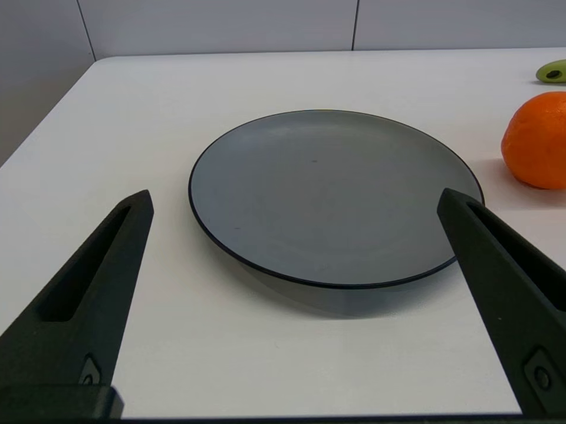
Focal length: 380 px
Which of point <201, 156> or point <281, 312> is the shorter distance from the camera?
Point <281, 312>.
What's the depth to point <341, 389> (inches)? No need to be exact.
8 inches.
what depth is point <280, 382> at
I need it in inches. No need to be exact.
8 inches.
